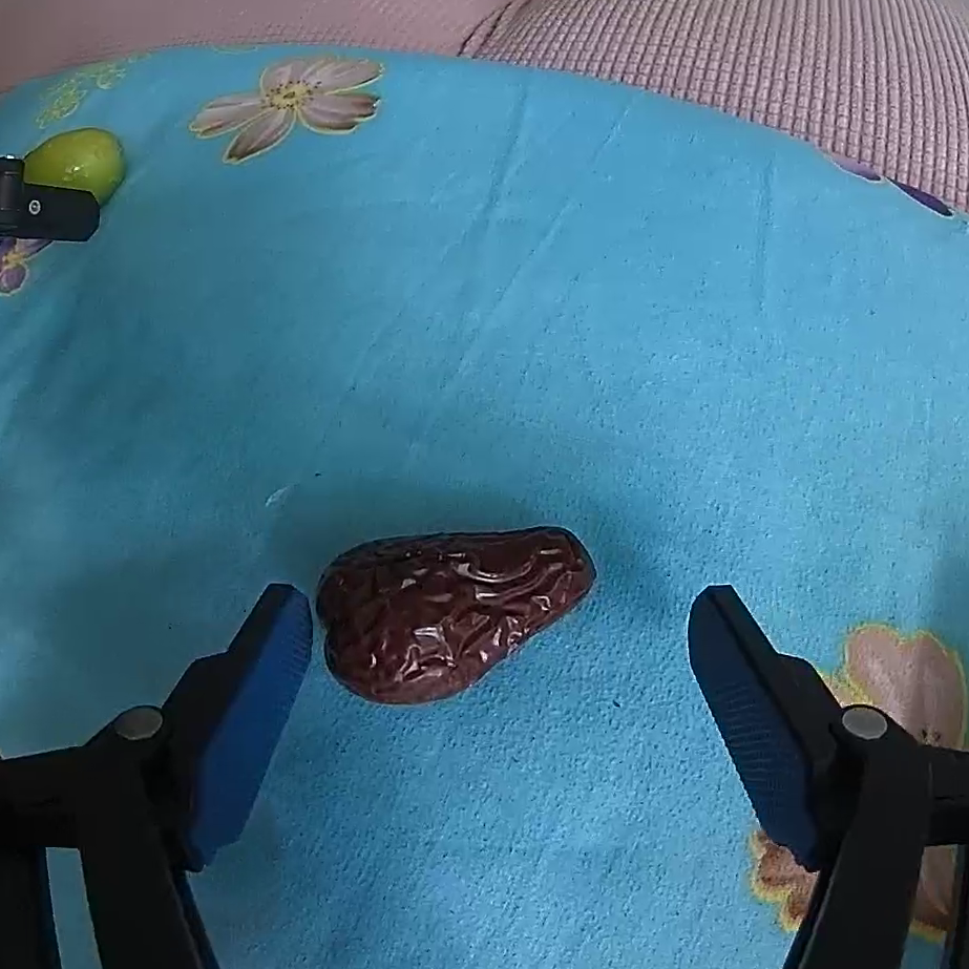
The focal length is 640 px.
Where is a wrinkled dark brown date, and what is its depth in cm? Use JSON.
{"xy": [419, 616], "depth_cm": 10.9}
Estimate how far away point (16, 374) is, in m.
0.17
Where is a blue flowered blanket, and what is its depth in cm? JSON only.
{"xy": [360, 299], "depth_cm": 17.8}
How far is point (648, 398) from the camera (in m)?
0.16
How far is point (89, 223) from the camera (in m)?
0.19
